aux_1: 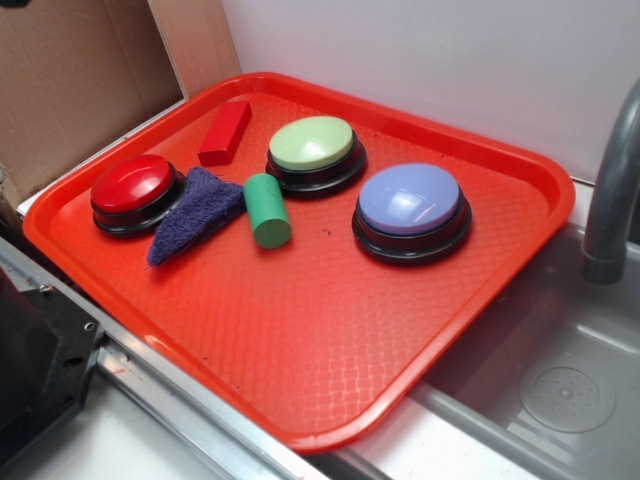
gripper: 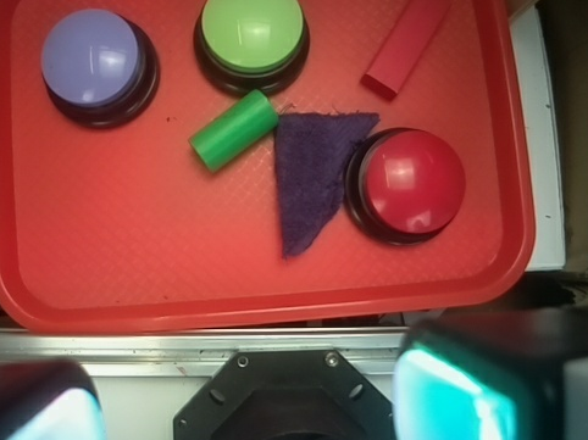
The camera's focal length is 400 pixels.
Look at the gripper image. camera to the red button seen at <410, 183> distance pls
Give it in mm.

282 mm

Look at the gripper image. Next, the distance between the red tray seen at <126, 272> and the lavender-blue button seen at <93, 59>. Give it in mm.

152 mm

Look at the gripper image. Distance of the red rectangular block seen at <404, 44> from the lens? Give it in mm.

313 mm

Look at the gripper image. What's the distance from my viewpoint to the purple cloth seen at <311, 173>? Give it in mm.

290 mm

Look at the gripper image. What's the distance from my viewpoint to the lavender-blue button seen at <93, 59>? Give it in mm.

264 mm

